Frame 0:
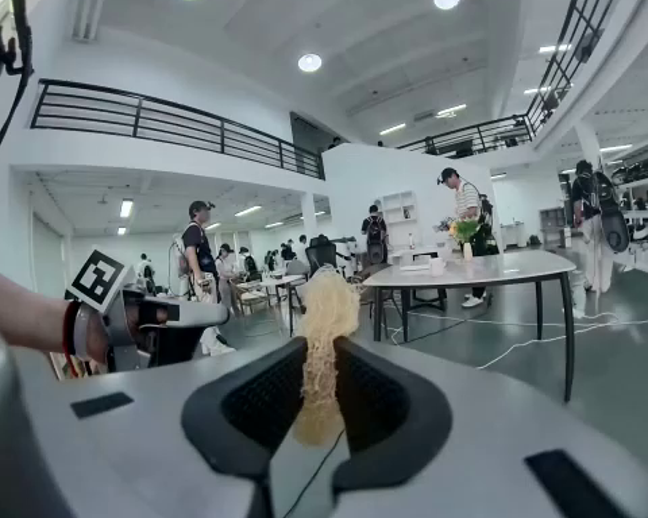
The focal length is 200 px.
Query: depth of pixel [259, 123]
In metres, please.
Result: ~3.81 m
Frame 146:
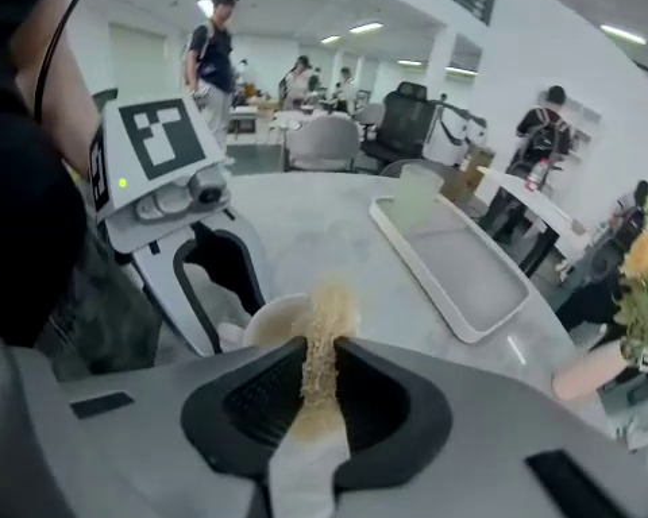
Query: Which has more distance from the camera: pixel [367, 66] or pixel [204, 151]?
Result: pixel [367, 66]
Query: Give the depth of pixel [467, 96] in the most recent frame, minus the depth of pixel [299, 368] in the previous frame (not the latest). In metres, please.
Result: 2.40 m
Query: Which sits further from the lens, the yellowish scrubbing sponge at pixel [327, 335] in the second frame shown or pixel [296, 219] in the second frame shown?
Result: pixel [296, 219] in the second frame shown
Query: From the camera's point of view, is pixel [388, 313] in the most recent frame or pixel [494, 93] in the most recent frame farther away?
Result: pixel [494, 93] in the most recent frame
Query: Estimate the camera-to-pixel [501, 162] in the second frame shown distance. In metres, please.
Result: ~2.28 m
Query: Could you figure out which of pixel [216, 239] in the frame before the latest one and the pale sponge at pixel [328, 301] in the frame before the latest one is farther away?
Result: pixel [216, 239] in the frame before the latest one
